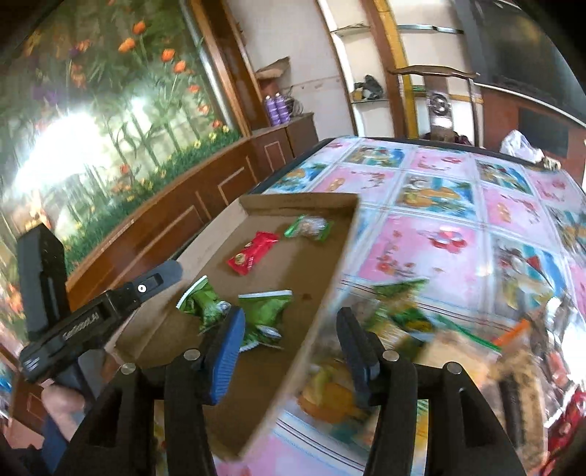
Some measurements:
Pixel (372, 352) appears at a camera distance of 0.078 meters.
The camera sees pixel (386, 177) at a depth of 0.367 meters.
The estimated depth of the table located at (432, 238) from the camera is 0.229 meters.
